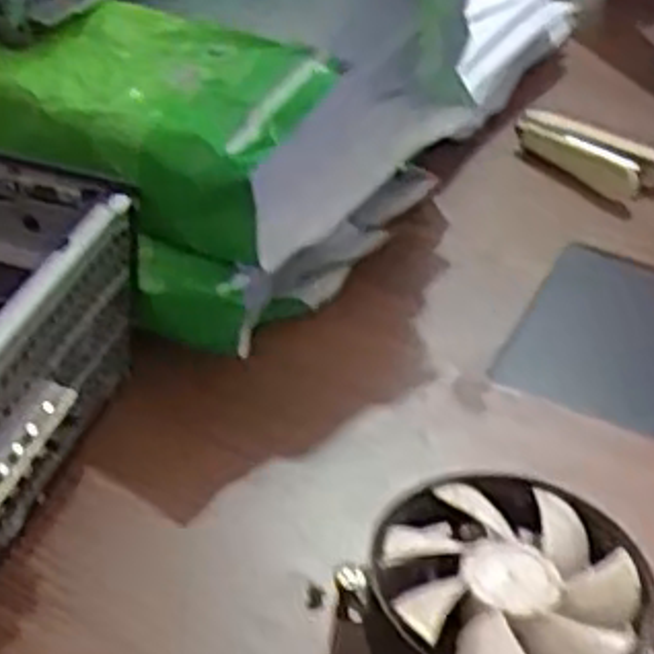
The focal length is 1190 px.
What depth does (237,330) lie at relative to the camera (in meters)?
0.532

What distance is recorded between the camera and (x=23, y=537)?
1.568 feet

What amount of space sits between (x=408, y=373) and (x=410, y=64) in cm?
20.8

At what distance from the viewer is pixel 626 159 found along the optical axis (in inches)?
30.38

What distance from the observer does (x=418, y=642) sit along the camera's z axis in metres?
0.370

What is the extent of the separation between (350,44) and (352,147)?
0.057m

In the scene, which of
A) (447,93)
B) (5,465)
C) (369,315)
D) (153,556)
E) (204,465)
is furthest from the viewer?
(447,93)

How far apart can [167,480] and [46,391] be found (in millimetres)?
86

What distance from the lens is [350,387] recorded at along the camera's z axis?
58.3 centimetres

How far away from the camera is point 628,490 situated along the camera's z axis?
0.527 metres

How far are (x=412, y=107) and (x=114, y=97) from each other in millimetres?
185

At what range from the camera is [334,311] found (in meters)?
0.628

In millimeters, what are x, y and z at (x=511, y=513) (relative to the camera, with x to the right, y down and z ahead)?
(67, 68, 438)

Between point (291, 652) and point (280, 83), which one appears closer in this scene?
point (291, 652)

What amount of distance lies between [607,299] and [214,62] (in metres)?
0.254

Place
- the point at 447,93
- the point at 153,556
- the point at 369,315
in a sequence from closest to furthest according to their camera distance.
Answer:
the point at 153,556 → the point at 369,315 → the point at 447,93

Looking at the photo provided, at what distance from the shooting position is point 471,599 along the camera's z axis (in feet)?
1.279

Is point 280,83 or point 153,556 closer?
point 153,556

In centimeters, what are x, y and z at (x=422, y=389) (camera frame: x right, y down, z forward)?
(4.6, 3.0, 57.3)

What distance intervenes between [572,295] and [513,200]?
0.104 meters

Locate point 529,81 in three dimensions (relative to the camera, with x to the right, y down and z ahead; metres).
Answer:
(0.147, -0.178, 0.869)

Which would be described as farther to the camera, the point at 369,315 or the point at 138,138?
the point at 369,315

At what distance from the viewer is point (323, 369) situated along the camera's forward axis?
0.595 meters
